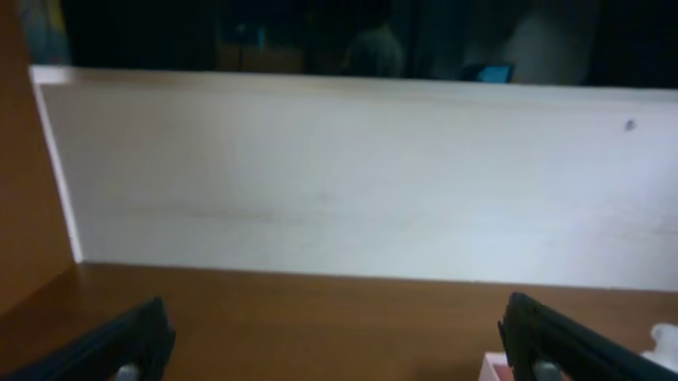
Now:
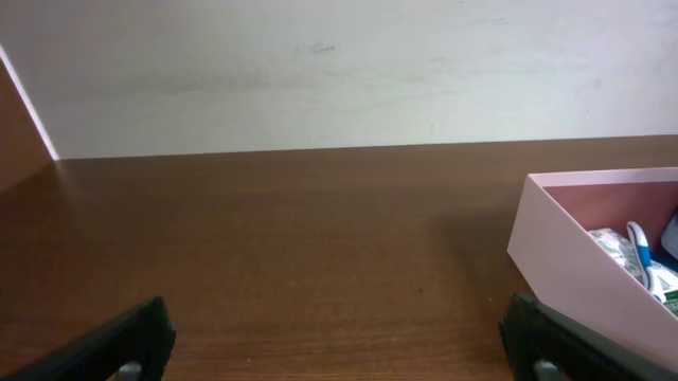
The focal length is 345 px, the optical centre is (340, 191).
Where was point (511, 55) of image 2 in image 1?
[479, 216]
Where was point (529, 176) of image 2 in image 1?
[485, 354]
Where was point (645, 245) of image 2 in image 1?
out of view
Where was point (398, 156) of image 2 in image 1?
[383, 290]
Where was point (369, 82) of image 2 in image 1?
[362, 225]
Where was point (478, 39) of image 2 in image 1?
[453, 202]
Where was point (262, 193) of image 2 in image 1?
[263, 322]
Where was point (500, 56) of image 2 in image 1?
[471, 216]
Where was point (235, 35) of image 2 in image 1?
[256, 180]
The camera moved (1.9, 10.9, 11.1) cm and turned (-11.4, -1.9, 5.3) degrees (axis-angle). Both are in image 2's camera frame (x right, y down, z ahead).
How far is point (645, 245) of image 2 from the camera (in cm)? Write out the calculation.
In image 1: out of view, so can't triangulate
Depth by eye ≈ 30.0 cm
